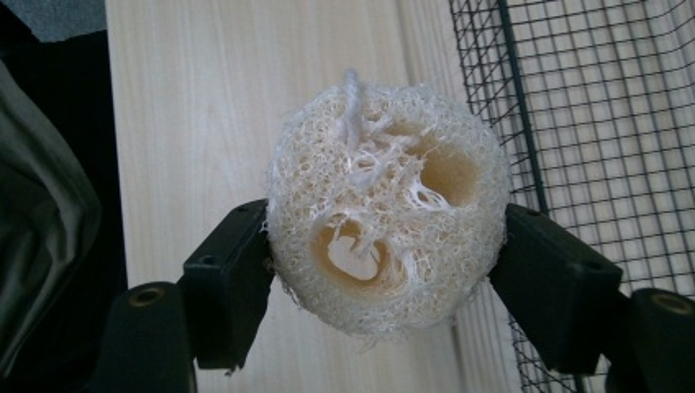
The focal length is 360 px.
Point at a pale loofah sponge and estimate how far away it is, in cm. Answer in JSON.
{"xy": [389, 184], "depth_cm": 6.9}
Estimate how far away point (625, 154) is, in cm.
23.4
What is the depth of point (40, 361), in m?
0.317
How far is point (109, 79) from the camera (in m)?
0.359
